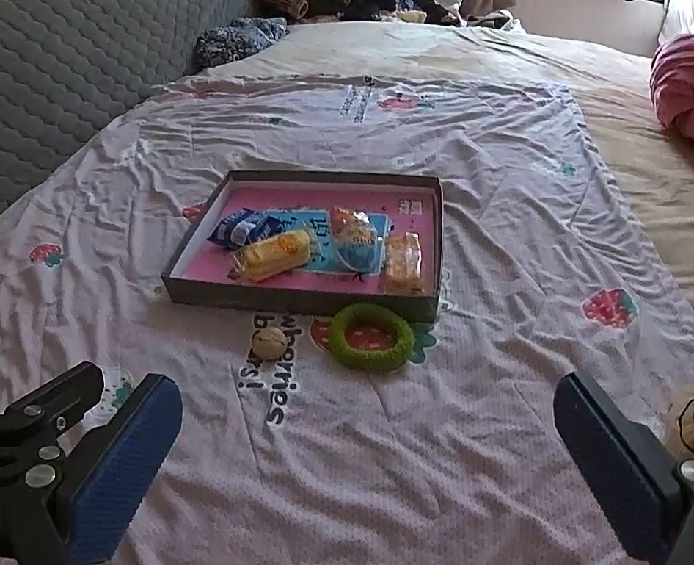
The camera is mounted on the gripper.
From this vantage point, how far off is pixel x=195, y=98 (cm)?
93.1 cm
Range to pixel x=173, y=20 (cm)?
112.6 cm
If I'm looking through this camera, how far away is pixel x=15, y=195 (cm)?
70.5 cm
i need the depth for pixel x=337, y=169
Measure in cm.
66.2 cm
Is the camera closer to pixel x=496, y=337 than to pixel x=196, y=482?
No
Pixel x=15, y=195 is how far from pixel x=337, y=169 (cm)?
64.7 cm
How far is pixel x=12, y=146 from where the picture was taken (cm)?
68.4 cm
